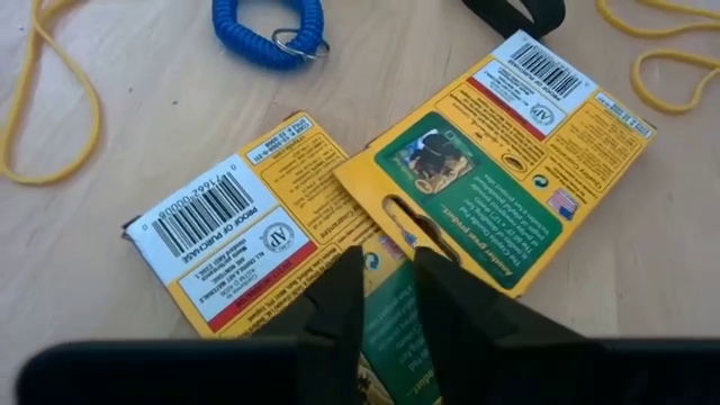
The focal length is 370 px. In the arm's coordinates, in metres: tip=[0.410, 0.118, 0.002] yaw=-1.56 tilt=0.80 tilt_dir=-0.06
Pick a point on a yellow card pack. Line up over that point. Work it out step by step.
Yellow card pack: at (390, 321)
Spot straight below the gripper: (392, 265)
Gap right in the image ≈ -0.001 m
Gap up in the image ≈ -0.017 m
Image right, in the arm's axes = (cos(yaw), sin(yaw)) = (cos(-1.56), sin(-1.56)) = (0.011, -1.000)
Image up, in the arm's axes = (-sin(yaw), cos(yaw)) = (1.000, 0.011)
Move = gap right × image right + gap up × image up = -0.001 × (0.011, -1.000) + (-0.017) × (1.000, 0.011) = (-0.017, 0.001) m
New position = tip + move = (0.410, 0.118) + (-0.017, 0.001) = (0.393, 0.119) m
Distance to move = √((-0.017)² + 0.001²) = 0.017 m
Already lined up (within 0.02 m)? 0.017 < 0.02, so yes
